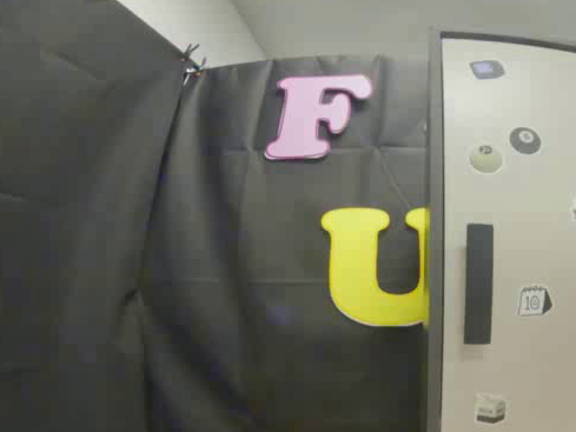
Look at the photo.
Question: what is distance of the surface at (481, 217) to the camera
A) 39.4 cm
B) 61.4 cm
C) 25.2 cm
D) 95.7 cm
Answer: A

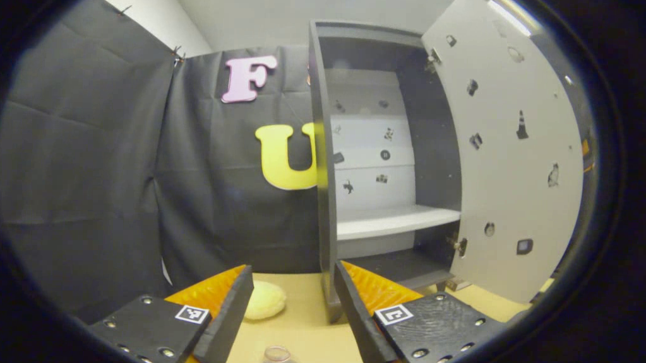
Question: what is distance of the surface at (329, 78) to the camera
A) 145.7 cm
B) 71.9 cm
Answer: B

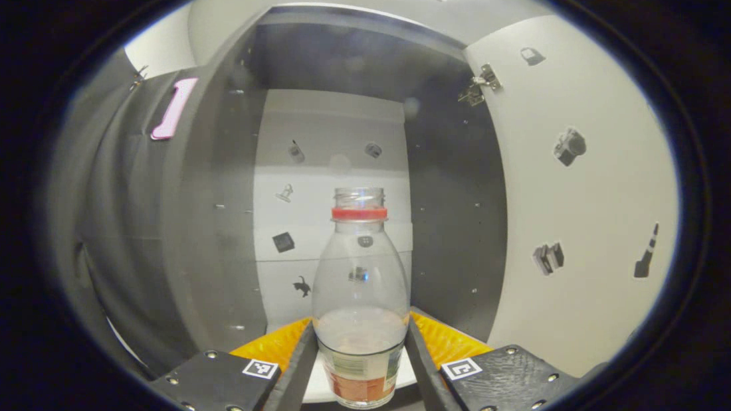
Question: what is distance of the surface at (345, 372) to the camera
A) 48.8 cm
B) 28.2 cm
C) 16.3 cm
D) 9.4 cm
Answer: D

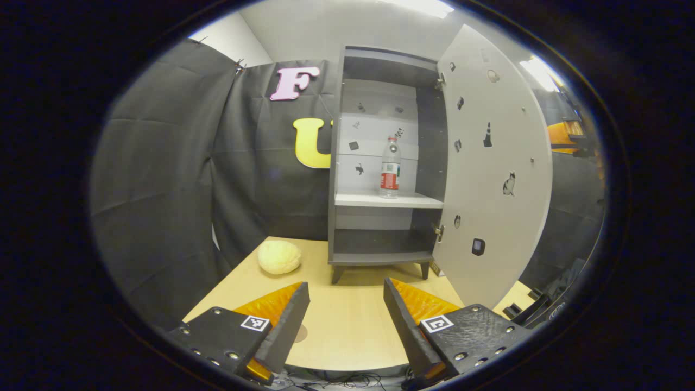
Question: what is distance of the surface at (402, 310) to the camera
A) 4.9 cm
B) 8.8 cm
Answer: B

